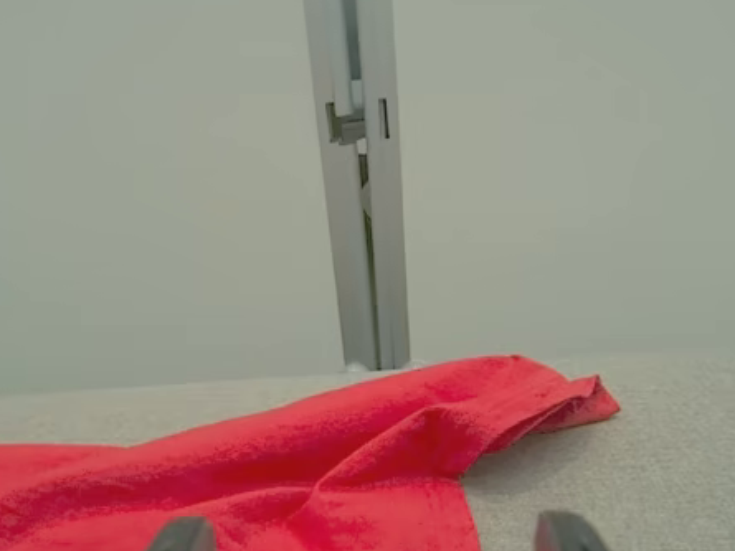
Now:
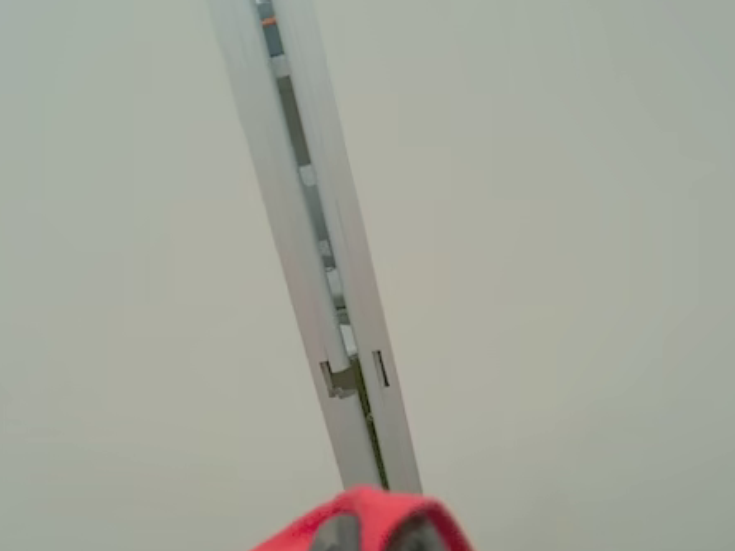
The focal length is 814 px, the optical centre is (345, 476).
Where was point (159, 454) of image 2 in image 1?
[154, 178]
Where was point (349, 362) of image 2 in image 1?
[354, 111]
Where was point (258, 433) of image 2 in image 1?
[254, 169]
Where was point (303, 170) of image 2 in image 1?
out of view
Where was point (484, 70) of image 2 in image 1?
out of view
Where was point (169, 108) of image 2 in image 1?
out of view
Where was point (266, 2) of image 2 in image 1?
out of view
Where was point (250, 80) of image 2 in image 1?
out of view
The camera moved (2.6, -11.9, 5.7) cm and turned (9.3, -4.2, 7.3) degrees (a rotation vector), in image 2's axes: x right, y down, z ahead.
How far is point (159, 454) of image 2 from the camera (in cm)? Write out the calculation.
In image 1: (154, 178)
Lens distortion: small
Without the rotation = (154, 178) rotated by (-9.3, 4.2, -7.3) degrees = (197, 345)
Parallax in y = 345 − 454 = -109 px
Pixels from centre = 345 − 476 = -131 px
Depth = (focal length × move down − pixels from centre × move ahead) / parallax = (814 × (-11.9) − (-131) × 5.7) / (-109) = (-9686.6 − (-746.7)) / (-109) = -8939.9 / (-109) = 82.0 cm
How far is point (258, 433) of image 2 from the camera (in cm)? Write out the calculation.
In image 1: (254, 169)
Lens distortion: small
Without the rotation = (254, 169) rotated by (-9.3, 4.2, -7.3) degrees = (289, 323)
Parallax in y = 323 − 433 = -110 px
Pixels from centre = 323 − 476 = -153 px
Depth = (focal length × move down − pixels from centre × move ahead) / parallax = (814 × (-11.9) − (-153) × 5.7) / (-110) = (-9686.6 − (-872.1)) / (-110) = -8814.5 / (-110) = 80.1 cm
